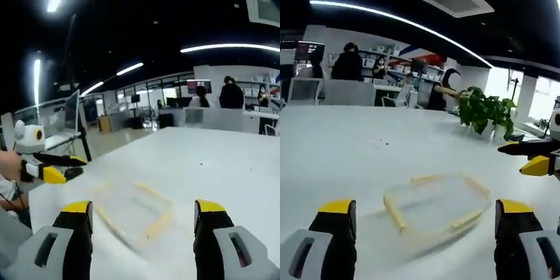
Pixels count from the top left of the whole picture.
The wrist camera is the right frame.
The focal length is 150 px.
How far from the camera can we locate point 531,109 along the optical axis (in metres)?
4.372

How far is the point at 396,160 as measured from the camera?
44.6 cm

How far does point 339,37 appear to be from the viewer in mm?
3695

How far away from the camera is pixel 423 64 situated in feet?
13.421

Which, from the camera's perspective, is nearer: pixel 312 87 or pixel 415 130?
pixel 415 130

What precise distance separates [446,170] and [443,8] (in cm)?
312.1

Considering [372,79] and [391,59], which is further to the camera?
[391,59]

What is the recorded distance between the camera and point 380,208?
26.3cm

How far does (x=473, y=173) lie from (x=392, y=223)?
0.311m

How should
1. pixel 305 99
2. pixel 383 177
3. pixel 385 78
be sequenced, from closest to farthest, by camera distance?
pixel 383 177, pixel 305 99, pixel 385 78

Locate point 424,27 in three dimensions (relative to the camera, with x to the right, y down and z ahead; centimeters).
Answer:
(6.6, -331.0, 350.7)

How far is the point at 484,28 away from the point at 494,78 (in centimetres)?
277.4

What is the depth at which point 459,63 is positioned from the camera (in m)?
6.255

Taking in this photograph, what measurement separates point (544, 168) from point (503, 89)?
596.8 centimetres

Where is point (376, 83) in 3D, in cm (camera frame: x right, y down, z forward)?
(-130.4, -164.6, 405.5)

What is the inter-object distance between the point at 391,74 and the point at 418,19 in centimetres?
240.2

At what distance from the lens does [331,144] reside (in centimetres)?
43.1

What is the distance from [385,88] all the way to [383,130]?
268.1 cm

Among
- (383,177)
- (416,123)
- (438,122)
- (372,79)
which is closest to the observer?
(383,177)

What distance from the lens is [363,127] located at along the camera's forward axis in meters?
0.634

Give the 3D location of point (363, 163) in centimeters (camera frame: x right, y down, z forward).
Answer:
(-15.7, 6.6, 38.8)

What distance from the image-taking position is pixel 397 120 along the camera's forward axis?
840 mm

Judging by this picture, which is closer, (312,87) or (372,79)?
(312,87)
